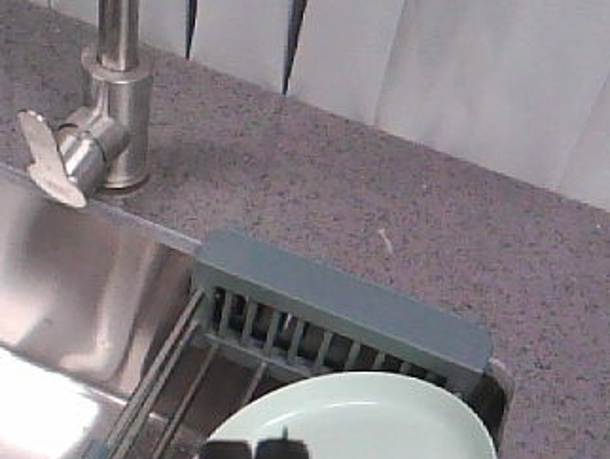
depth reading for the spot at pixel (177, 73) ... 71.8 cm
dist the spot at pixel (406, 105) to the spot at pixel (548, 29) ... 12.0 cm
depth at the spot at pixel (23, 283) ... 68.5 cm
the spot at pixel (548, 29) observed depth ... 61.8 cm
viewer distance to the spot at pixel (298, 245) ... 61.6 cm
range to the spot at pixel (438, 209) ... 66.3 cm
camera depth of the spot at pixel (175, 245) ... 61.0 cm
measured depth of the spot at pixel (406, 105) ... 69.9 cm
